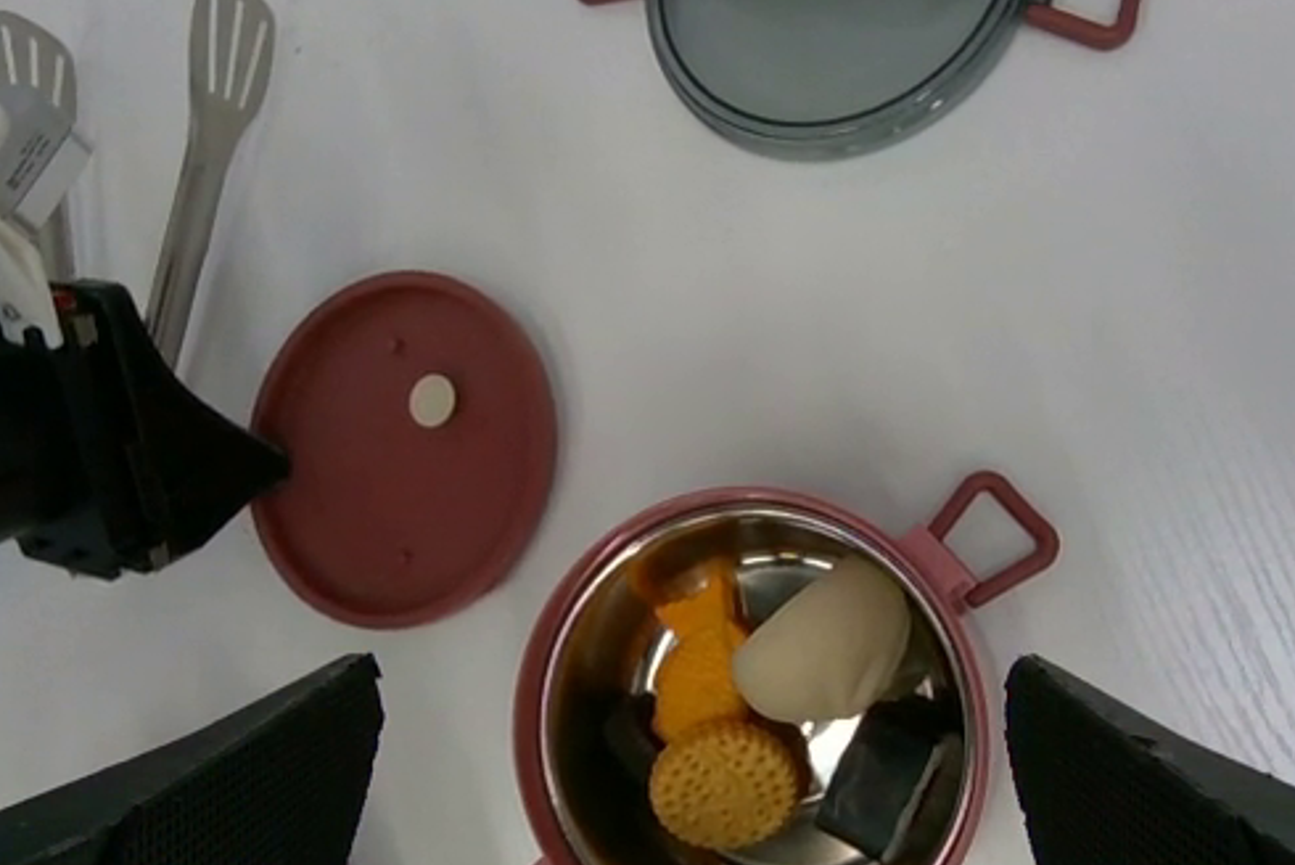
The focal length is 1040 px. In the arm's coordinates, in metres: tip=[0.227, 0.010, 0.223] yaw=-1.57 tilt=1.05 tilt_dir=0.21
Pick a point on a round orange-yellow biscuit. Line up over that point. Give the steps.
Round orange-yellow biscuit: pixel (725, 784)
Going straight down, the gripper lands at: (883, 674)
Gap right in the image ≈ -0.055 m
Gap up in the image ≈ -0.035 m
Image right, in the arm's axes = (cos(yaw), sin(yaw)) = (cos(-1.57), sin(-1.57)) = (0.001, -1.000)
Image up, in the arm's axes = (-sin(yaw), cos(yaw)) = (1.000, 0.001)
Move = gap right × image right + gap up × image up = -0.055 × (0.001, -1.000) + (-0.035) × (1.000, 0.001) = (-0.035, 0.055) m
New position = tip + move = (0.227, 0.010) + (-0.035, 0.055) = (0.192, 0.065) m
Distance to move = √((-0.035)² + 0.055²) = 0.065 m
Already lined up (within 0.02 m)? 0.065 ≥ 0.02, so no
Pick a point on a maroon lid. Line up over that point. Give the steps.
Maroon lid: pixel (408, 398)
Going straight down, the gripper lands at: (883, 674)
Gap right in the image ≈ -0.200 m
Gap up in the image ≈ 0.111 m
Image right, in the arm's axes = (cos(yaw), sin(yaw)) = (cos(-1.57), sin(-1.57)) = (0.001, -1.000)
Image up, in the arm's axes = (-sin(yaw), cos(yaw)) = (1.000, 0.001)
Move = gap right × image right + gap up × image up = -0.200 × (0.001, -1.000) + 0.111 × (1.000, 0.001) = (0.111, 0.200) m
New position = tip + move = (0.227, 0.010) + (0.111, 0.200) = (0.338, 0.210) m
Distance to move = √(0.111² + 0.200²) = 0.229 m
Already lined up (within 0.02 m)? 0.229 ≥ 0.02, so no
